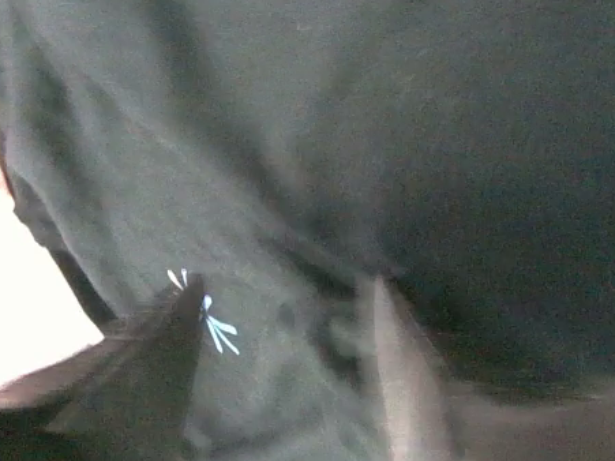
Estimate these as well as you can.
The photo places the point at (437, 67) at a depth of 96 mm.
The point at (593, 311) appears at a camera distance of 105 mm.
Between the point at (442, 307) and the point at (355, 60), the lens is nearest to the point at (355, 60).
Relative to the camera, the point at (401, 298) sits at a depth of 130 mm.
In camera coordinates, the point at (246, 111) has a depth of 144 mm.
